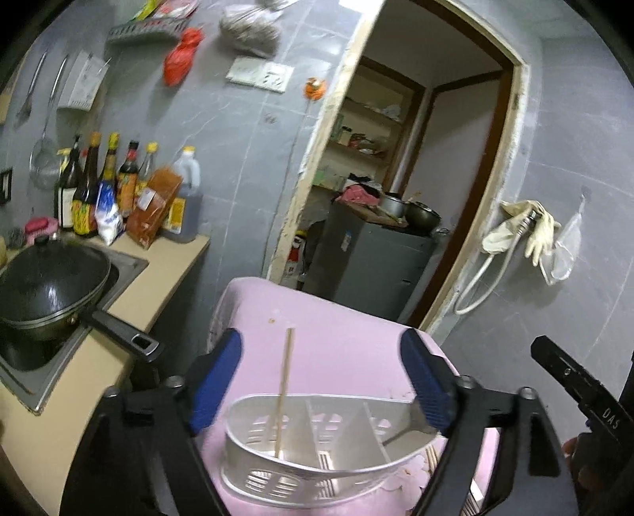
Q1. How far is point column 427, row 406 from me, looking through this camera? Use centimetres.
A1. Its depth is about 7.7 centimetres.

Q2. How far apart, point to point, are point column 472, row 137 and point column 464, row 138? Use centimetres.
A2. Straight line: 7.3 centimetres.

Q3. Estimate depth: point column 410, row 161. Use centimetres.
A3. Point column 410, row 161 sits about 173.6 centimetres away.

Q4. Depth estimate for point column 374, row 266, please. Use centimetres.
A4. Maybe 123.6 centimetres.

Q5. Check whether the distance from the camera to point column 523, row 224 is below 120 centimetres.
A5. Yes.

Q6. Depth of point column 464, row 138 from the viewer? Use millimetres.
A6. Roughly 1135 millimetres.

